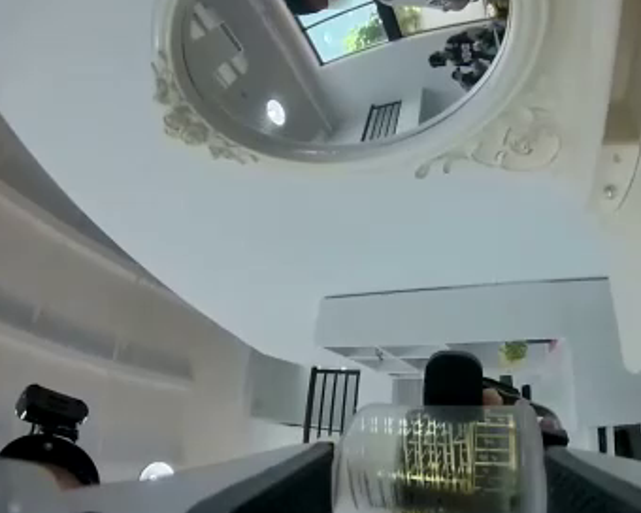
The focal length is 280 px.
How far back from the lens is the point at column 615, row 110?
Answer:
285 millimeters
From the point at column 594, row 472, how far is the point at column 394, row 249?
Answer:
944 millimeters
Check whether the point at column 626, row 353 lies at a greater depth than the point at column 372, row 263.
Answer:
no
